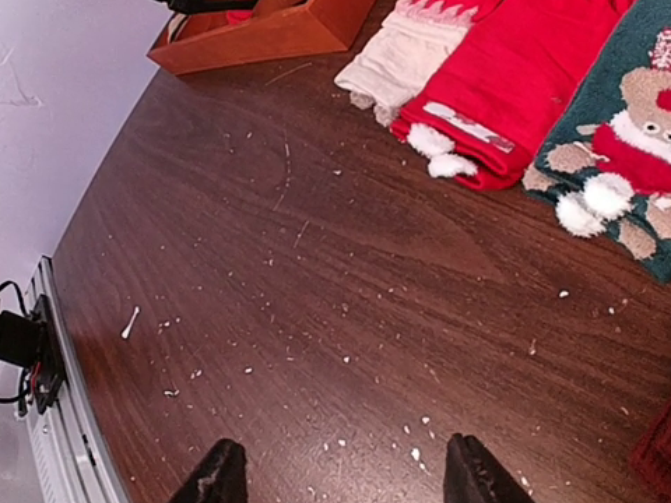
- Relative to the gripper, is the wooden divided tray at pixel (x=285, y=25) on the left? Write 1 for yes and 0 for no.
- 1
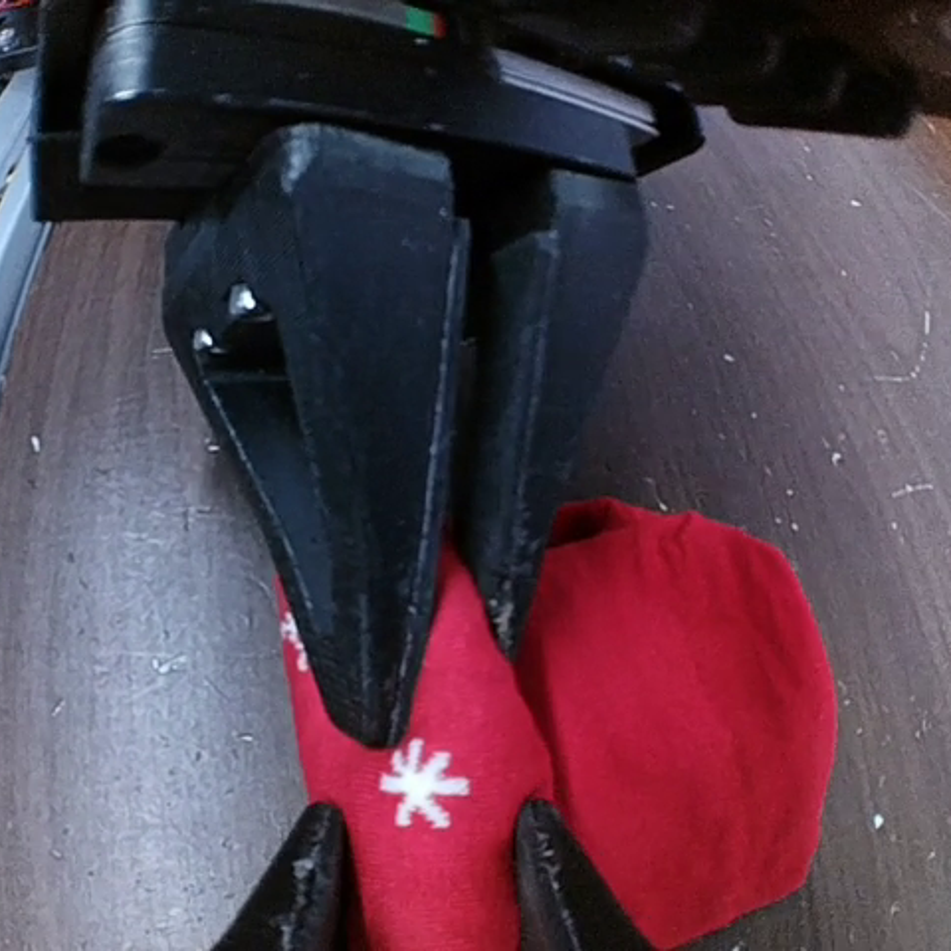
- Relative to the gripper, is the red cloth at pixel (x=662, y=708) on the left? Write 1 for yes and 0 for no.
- 0
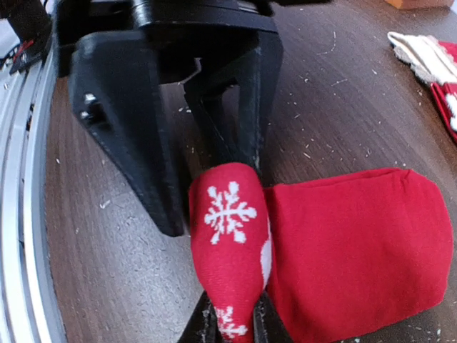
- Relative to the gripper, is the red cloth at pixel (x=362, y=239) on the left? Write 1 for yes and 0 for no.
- 0
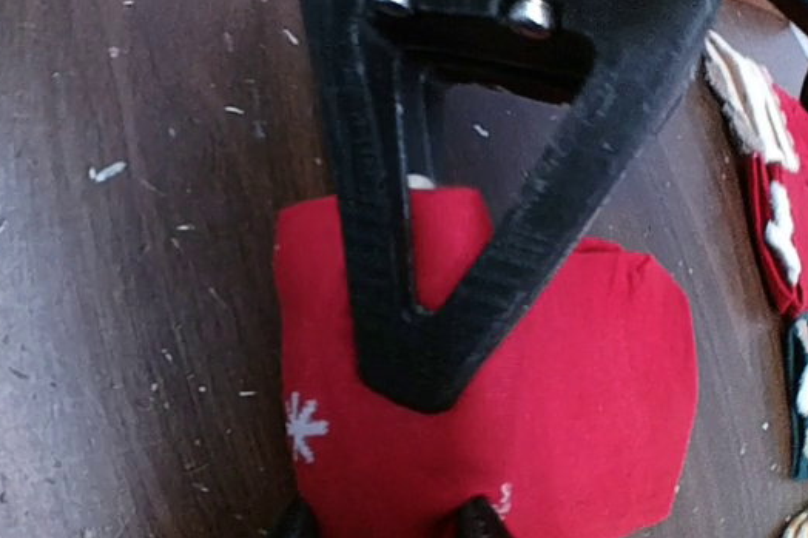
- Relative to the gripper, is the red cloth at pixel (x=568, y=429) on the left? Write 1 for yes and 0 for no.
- 0
